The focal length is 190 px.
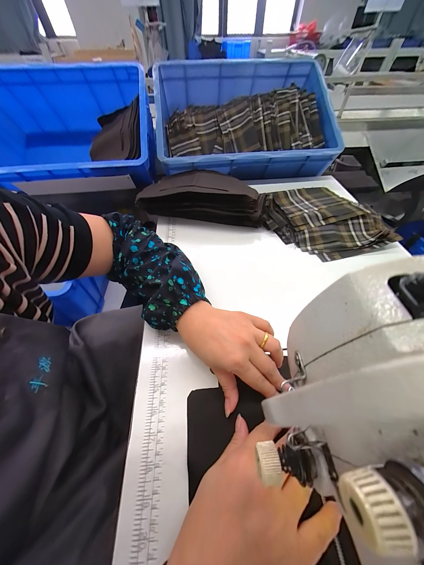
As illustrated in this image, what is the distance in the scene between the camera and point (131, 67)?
0.518m

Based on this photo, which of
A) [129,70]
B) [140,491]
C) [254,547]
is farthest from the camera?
[129,70]

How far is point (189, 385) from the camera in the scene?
25.6cm

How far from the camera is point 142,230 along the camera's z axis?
0.340 meters

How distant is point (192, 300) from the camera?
0.860 ft

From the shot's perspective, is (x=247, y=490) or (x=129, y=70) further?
(x=129, y=70)

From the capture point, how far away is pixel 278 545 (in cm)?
13.5

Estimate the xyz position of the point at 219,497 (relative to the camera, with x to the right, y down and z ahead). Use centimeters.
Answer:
(0.6, 17.4, 15.3)

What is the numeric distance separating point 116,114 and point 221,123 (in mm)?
342

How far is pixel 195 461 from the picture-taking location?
20.9 centimetres

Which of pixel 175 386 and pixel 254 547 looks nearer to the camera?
pixel 254 547

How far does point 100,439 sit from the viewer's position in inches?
13.40

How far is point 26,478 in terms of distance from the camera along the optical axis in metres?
0.200

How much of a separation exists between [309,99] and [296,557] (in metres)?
0.928

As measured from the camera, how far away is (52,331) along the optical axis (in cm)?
25.2

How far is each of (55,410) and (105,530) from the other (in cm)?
19.4

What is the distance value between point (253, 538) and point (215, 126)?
31.54 inches

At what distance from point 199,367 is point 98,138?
76.7 centimetres

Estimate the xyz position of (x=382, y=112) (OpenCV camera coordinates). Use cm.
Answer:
(70.2, -69.9, 77.9)

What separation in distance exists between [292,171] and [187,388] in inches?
26.04

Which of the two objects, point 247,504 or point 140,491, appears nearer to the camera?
point 247,504

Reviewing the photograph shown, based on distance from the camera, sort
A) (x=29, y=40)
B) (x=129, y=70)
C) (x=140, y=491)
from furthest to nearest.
(x=129, y=70), (x=29, y=40), (x=140, y=491)

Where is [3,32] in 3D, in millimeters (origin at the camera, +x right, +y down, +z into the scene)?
(-401, -481, 365)
